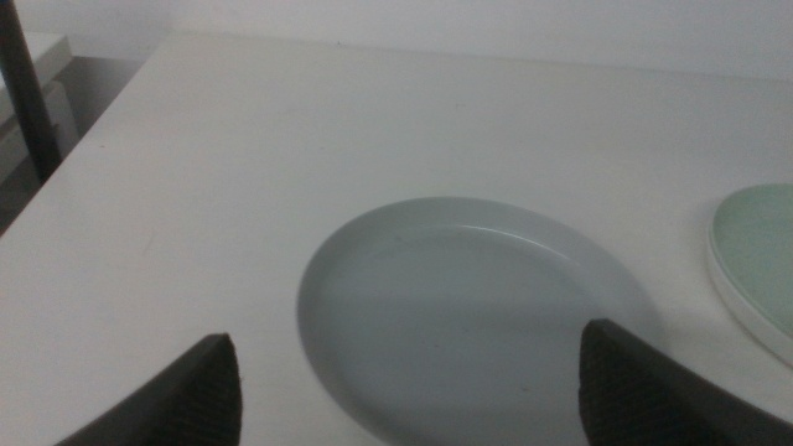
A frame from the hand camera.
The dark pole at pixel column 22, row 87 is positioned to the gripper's left.
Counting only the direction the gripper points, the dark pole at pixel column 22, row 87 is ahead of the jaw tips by 0.281m.
